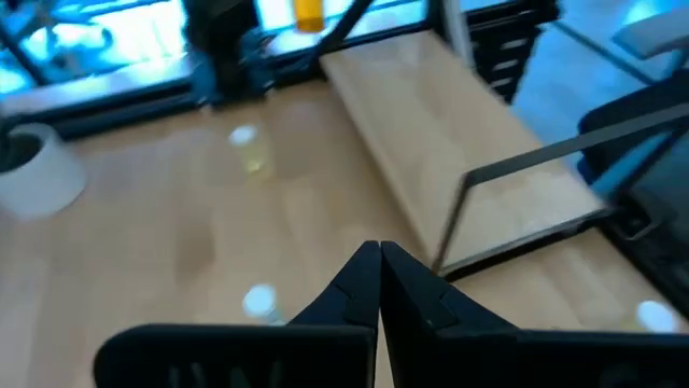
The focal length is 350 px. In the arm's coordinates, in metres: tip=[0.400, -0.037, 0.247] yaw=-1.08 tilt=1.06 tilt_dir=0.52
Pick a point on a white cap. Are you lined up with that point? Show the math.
White cap: at (657, 318)
Spot straight below the gripper: below the image
Error right in the image ≈ 0.224 m
Error up in the image ≈ 0.050 m
Image right, in the arm's axes = (cos(yaw), sin(yaw)) = (cos(-1.08), sin(-1.08)) = (0.471, -0.882)
Image up, in the arm's axes = (-sin(yaw), cos(yaw)) = (0.882, 0.471)
Move = error right · image right + error up · image up = 0.224 · (0.471, -0.882) + 0.050 · (0.882, 0.471) = (0.150, -0.174) m
Goal = tip + move = (0.400, -0.037) + (0.150, -0.174) = (0.550, -0.211) m
Length of the move = √(0.150² + (-0.174)²) = 0.230 m
Lined up (within 0.02 m)? 0.230 ≥ 0.02, so no
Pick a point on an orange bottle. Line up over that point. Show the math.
Orange bottle: at (309, 17)
Spot straight below the gripper: below the image
Error right in the image ≈ -0.059 m
Error up in the image ≈ 0.356 m
Image right, in the arm's axes = (cos(yaw), sin(yaw)) = (cos(-1.08), sin(-1.08)) = (0.471, -0.882)
Image up, in the arm's axes = (-sin(yaw), cos(yaw)) = (0.882, 0.471)
Move = error right · image right + error up · image up = -0.059 · (0.471, -0.882) + 0.356 · (0.882, 0.471) = (0.286, 0.220) m
Goal = tip + move = (0.400, -0.037) + (0.286, 0.220) = (0.686, 0.183) m
Length of the move = √(0.286² + 0.220²) = 0.361 m
Lined up to begin with (within 0.02 m)? 0.361 ≥ 0.02, so no
